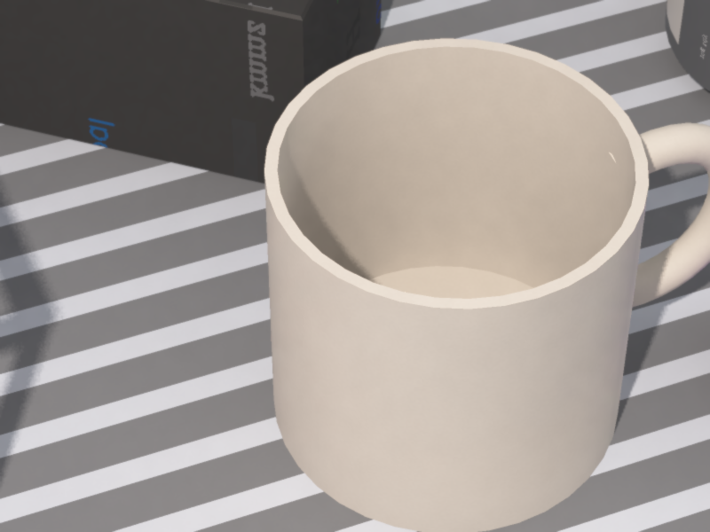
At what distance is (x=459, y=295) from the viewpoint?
0.60m

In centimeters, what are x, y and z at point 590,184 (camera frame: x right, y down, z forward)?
(5.8, -2.0, 56.0)

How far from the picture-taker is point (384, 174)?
0.58m

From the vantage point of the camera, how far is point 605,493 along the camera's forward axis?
1.848 ft

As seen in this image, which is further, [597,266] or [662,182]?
[662,182]

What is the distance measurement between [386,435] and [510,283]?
8.9cm

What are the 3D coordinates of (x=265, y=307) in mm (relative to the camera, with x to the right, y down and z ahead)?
(-24, 11, 606)

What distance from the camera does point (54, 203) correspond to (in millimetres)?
632

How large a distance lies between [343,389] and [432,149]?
8.0cm

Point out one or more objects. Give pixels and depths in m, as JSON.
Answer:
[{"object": "mug", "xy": [460, 220], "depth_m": 0.597}]

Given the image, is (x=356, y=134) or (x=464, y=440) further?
(x=356, y=134)

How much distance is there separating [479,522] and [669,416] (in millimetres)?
62

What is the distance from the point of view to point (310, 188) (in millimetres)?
562

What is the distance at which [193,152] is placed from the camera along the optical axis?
2.087 ft

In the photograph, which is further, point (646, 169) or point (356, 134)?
point (356, 134)

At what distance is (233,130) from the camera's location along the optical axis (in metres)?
0.62

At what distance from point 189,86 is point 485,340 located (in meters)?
0.15

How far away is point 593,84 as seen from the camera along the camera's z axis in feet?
1.78
